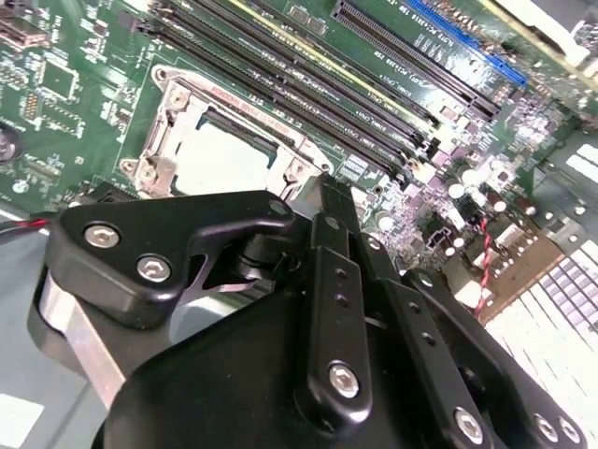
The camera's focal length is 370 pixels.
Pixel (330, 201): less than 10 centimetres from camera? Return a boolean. false
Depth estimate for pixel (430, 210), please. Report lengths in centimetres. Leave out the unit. 20.9
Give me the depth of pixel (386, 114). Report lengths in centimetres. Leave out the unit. 18.1
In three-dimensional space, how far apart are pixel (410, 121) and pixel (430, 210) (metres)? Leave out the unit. 0.054
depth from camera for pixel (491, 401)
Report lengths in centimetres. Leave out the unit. 8.9
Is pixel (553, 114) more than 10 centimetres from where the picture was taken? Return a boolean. true
